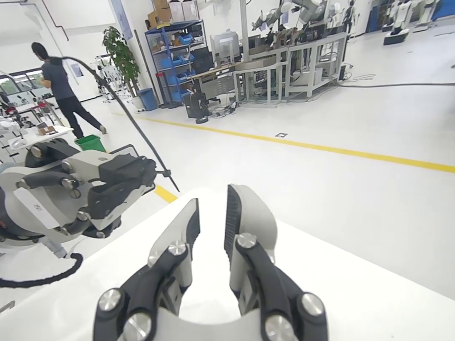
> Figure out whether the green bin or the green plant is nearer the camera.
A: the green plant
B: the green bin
B
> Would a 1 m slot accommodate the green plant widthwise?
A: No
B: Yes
B
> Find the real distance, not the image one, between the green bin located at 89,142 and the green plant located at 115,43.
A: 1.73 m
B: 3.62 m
B
